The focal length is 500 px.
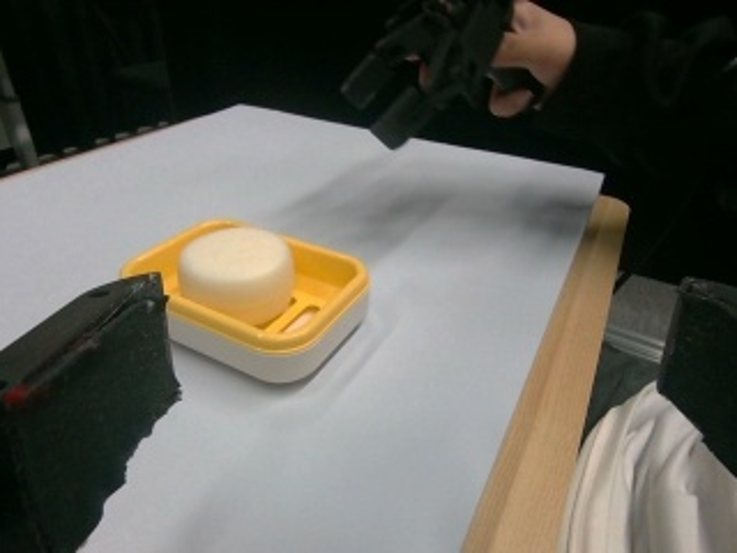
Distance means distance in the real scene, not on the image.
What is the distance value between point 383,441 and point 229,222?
7.37 inches

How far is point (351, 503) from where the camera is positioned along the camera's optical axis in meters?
0.209

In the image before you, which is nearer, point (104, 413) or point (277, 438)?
point (104, 413)

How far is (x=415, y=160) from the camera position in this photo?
0.572 meters

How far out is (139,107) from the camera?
2.097 metres

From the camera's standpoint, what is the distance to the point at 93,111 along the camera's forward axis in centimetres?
200.8

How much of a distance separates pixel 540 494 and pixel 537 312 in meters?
0.125

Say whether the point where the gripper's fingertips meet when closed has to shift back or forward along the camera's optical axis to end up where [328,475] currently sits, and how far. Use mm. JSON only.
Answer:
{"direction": "forward", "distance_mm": 106}

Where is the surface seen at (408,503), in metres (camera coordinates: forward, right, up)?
(0.210, 0.017, -0.096)

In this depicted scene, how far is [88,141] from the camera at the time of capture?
2.052 metres

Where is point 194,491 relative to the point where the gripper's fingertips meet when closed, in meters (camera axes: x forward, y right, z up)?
(0.097, -0.083, -0.083)

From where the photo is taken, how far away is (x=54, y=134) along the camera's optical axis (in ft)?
6.461

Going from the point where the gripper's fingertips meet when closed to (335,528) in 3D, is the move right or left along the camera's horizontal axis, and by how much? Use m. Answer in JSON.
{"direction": "left", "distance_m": 0.023}

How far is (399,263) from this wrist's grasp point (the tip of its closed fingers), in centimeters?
26.3

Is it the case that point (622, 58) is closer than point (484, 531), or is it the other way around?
point (484, 531)

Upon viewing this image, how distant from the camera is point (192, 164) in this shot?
21.06 inches

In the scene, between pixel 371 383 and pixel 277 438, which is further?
pixel 371 383

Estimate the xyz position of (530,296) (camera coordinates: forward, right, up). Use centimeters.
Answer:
(34.7, 11.3, -1.4)

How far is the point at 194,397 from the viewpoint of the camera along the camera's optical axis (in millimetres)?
256

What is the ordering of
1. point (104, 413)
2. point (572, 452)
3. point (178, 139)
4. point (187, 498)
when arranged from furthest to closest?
point (178, 139), point (572, 452), point (187, 498), point (104, 413)

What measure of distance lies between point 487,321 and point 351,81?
8.80 inches

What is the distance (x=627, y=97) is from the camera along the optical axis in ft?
1.200

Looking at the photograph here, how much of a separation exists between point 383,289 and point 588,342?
143 mm

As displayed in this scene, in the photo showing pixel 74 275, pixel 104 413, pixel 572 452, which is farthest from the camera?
pixel 74 275

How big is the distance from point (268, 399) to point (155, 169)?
1.174 feet

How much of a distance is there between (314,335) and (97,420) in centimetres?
18.7

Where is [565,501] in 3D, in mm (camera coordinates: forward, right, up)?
(237, 94, -107)
